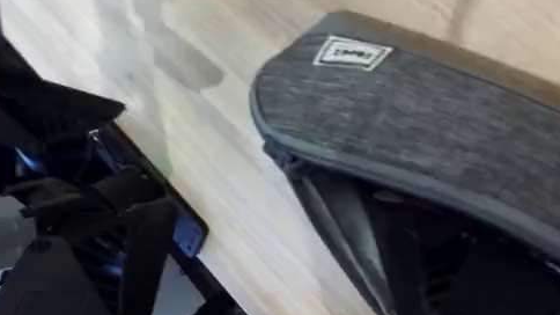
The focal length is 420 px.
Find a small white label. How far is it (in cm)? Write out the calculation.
Location: (346, 52)
Edge pixels: (319, 50), (385, 56)
Apparent size = sqrt((385 - 319)^2 + (56 - 50)^2) = 66 px
Actual size: about 3.7 cm
Depth = focal length * actual size / apparent size = 420 * 3.7 / 66 = 23.5 cm
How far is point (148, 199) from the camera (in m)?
0.488
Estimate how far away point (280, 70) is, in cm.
23.8
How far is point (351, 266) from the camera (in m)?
0.210
